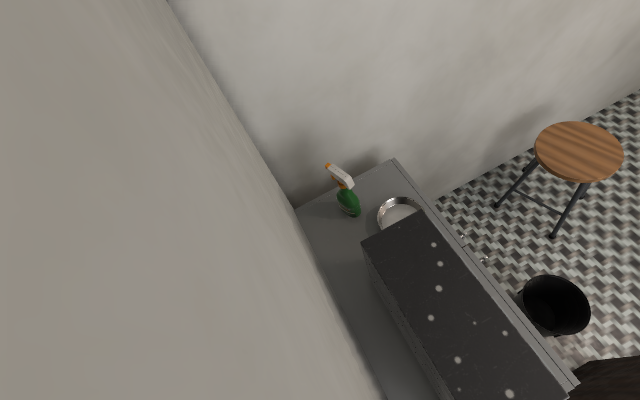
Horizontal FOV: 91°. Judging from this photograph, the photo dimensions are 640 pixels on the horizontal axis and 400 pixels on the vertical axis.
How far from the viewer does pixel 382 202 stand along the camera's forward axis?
107.4 centimetres

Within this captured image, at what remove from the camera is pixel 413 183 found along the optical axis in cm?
108.6

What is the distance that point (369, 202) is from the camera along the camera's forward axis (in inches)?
42.70

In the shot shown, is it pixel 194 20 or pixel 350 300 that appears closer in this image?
pixel 194 20

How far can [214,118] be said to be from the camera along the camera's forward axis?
408mm

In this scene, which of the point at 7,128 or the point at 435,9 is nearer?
the point at 7,128

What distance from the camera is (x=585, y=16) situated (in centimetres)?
118.4

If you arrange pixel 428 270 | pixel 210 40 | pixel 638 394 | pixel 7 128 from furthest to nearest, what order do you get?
pixel 638 394 → pixel 210 40 → pixel 428 270 → pixel 7 128

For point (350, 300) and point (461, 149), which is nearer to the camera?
point (350, 300)

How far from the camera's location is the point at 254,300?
0.590ft

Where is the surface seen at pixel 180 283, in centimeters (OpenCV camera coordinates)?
(-4.9, 2.9, 11.0)

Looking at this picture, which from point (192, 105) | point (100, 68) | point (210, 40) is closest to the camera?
point (100, 68)

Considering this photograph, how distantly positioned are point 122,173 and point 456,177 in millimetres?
1882

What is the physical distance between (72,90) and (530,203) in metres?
2.09

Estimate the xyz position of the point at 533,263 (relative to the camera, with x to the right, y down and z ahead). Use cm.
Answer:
(109.7, 32.6, 161.4)

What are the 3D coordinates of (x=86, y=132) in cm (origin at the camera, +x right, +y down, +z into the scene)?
(-7.5, -2.2, 10.1)

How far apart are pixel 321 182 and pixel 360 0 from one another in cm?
65.3

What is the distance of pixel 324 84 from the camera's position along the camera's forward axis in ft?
2.96

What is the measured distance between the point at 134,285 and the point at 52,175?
0.112ft

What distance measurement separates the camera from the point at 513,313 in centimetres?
83.0

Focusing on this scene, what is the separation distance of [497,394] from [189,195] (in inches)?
23.62

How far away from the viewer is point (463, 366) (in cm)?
54.7

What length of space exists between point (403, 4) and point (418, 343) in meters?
0.82
